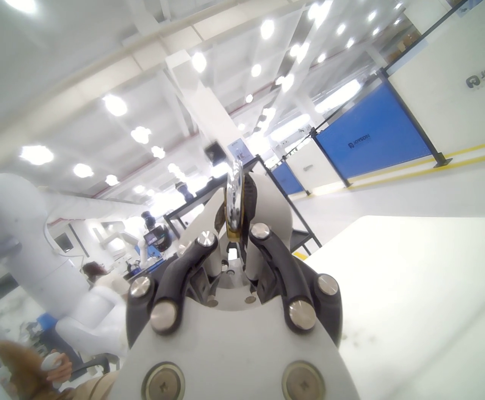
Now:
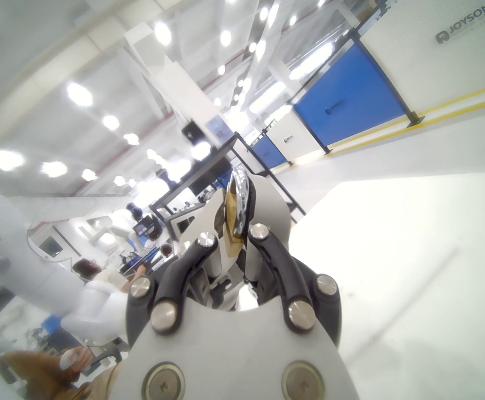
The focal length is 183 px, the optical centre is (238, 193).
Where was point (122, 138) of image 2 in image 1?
[148, 150]
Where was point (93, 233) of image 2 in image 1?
[104, 236]
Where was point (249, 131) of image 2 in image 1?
[269, 157]
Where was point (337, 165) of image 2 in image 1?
[357, 199]
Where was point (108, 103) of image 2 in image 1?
[141, 117]
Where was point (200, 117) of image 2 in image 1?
[223, 138]
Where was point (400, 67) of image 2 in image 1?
[428, 108]
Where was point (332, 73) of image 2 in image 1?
[357, 109]
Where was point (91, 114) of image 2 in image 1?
[124, 125]
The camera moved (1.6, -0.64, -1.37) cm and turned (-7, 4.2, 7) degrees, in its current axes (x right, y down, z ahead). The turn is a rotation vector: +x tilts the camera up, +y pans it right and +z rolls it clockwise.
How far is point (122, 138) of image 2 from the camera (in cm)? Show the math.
In image 1: (148, 150)
Lens distortion: small
Without the rotation = (148, 150) rotated by (7, -4.2, -7) degrees = (121, 137)
Parallax in x = 121 - 122 = -1 px, too small to triangulate
Depth by eye ≈ 431.4 cm
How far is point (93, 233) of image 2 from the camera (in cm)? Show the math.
In image 1: (104, 236)
Lens distortion: small
Without the rotation = (104, 236) rotated by (7, -4.2, -7) degrees = (92, 232)
Parallax in x = 92 - 93 = -1 px, too small to triangulate
Depth by eye ≈ 510.8 cm
